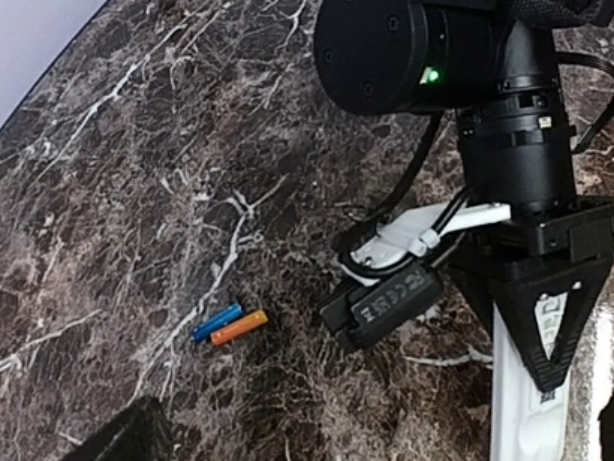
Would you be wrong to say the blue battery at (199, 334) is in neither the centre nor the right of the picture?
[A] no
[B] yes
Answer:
[A]
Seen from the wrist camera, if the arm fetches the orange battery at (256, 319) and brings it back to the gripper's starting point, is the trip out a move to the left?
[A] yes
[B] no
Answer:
[A]
